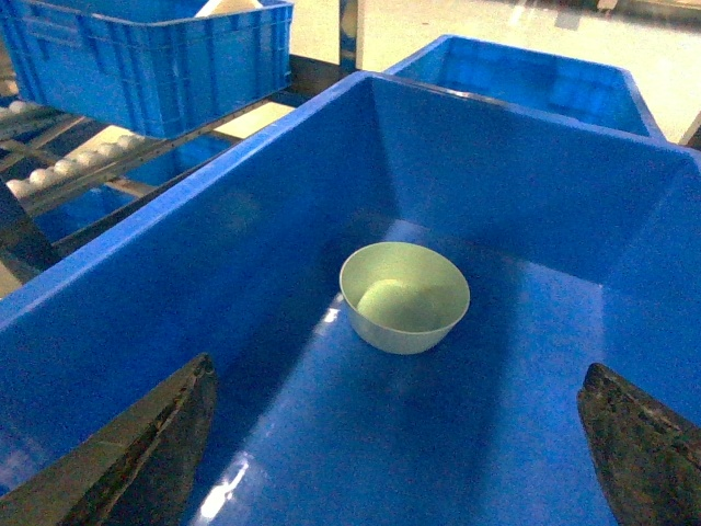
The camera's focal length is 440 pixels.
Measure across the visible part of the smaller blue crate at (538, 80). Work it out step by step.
Real span ≈ 32.2 cm
Opposite edges: (416, 52), (645, 105)
Apparent span = √((645 - 416)² + (105 - 52)²) = 235 px
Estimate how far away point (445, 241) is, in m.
0.537
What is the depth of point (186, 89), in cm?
67.7
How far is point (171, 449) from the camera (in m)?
0.077
